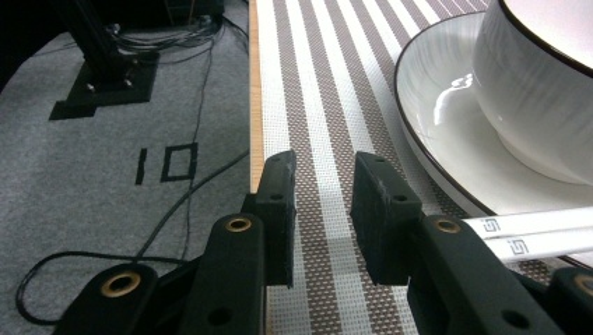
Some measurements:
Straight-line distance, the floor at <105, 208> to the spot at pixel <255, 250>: 975 millimetres.
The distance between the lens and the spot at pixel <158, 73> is 1234 millimetres.
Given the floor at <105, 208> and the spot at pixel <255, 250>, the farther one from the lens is the floor at <105, 208>.
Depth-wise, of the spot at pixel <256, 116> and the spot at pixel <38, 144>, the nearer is the spot at pixel <256, 116>.
